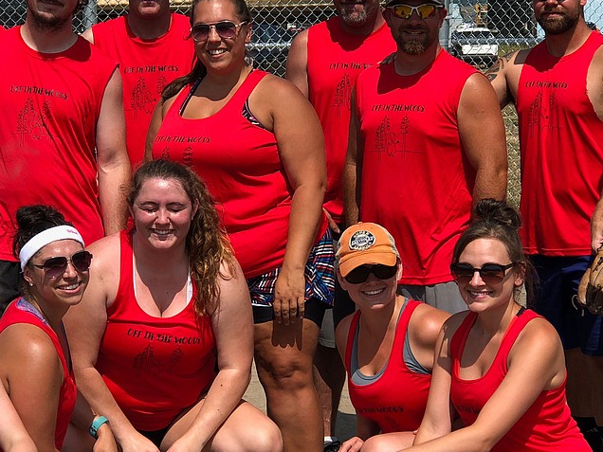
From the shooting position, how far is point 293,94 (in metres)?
4.72

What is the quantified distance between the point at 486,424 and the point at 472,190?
134cm

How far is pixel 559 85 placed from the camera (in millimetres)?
5151

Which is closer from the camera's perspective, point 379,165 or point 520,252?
point 520,252

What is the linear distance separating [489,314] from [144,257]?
1271 mm

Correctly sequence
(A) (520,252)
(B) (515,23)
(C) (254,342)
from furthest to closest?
(B) (515,23) > (C) (254,342) > (A) (520,252)

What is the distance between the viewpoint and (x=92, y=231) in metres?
4.94

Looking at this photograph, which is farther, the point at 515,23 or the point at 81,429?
the point at 515,23

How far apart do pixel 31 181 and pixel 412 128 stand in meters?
1.49

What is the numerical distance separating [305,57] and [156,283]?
1537 mm

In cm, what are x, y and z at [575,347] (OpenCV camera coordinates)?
(115, 51, 523)

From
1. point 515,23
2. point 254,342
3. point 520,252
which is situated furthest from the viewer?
point 515,23

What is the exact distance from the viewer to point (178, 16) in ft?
19.0

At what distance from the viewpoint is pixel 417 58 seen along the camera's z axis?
4885 millimetres

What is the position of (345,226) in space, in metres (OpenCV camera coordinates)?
(0.19, 0.00, 5.27)

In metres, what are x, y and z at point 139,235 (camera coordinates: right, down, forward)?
(-0.58, 0.03, 4.43)

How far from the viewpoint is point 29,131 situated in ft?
15.6

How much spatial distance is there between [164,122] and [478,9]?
18.5 feet

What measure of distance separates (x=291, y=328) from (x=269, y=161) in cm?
65

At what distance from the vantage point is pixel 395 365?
434cm

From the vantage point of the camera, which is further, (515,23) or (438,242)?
(515,23)

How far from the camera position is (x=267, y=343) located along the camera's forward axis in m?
4.78

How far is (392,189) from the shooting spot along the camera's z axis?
486cm
